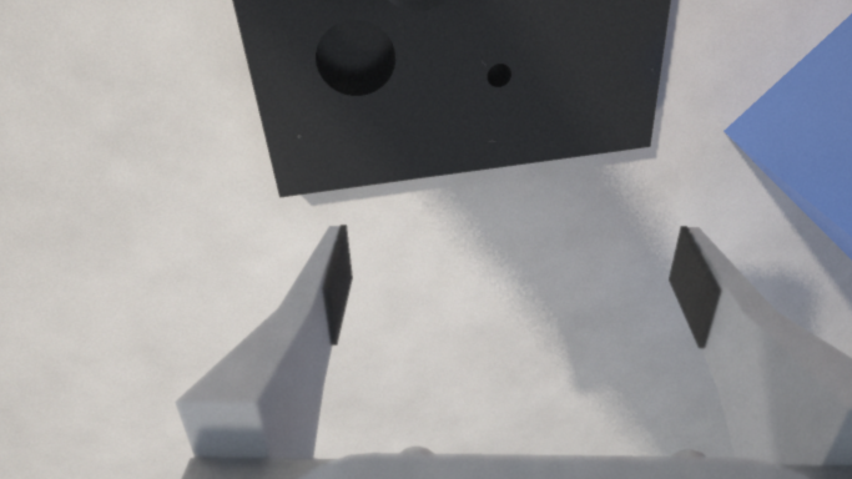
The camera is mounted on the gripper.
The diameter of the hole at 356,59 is 0.030 m.
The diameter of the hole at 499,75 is 0.010 m.
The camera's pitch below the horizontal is 53°.
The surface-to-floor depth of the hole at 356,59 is 0.015 m.
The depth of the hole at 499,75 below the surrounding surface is 0.009 m.
